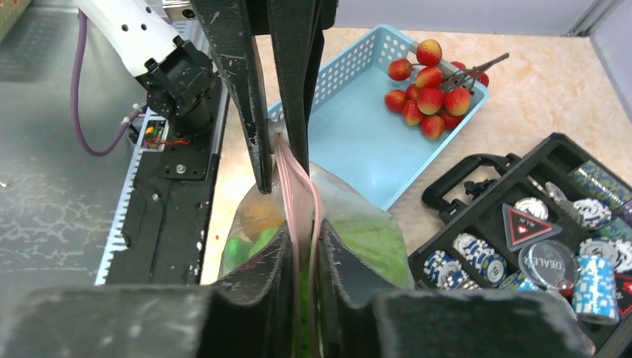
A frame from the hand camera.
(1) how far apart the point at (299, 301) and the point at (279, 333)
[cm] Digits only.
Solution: 4.6
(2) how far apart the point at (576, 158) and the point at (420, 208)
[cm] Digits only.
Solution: 23.7
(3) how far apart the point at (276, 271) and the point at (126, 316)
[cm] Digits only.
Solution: 5.6
